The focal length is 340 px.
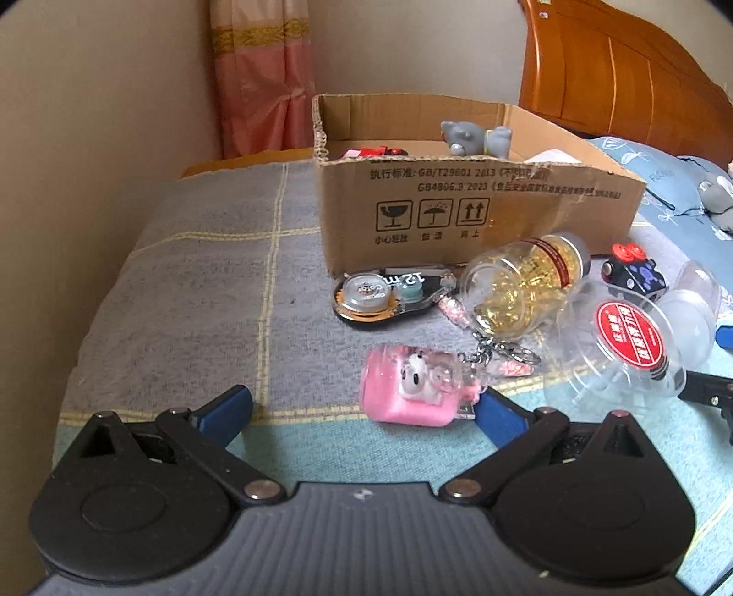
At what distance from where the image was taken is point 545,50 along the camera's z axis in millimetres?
706

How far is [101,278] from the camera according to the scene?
0.890ft

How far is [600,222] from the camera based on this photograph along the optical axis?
20.6 centimetres

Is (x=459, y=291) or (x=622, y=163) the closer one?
(x=459, y=291)

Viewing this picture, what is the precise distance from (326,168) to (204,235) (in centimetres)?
13.9

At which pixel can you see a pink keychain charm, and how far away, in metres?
(412, 390), 0.126 metres

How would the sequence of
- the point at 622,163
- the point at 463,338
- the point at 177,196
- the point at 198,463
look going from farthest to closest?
the point at 622,163, the point at 177,196, the point at 463,338, the point at 198,463

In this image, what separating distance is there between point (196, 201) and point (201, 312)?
0.157 metres

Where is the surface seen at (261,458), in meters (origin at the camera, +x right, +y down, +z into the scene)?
(-0.043, 0.063, 0.131)

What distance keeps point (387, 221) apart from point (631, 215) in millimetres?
205

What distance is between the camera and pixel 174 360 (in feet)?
0.531

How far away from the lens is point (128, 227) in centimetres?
32.7

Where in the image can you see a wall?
(92, 138)

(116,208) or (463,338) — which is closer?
(463,338)

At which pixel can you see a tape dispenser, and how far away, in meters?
[385, 294], 0.184 meters

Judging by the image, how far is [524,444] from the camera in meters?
0.075

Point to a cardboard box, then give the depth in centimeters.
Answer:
(458, 206), 18.4 centimeters

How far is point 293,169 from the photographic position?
334mm

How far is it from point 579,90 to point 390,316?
3.812 ft

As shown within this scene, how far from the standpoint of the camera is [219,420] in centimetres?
10.8

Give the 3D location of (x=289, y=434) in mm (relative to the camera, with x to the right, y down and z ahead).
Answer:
(-32, 55, 140)
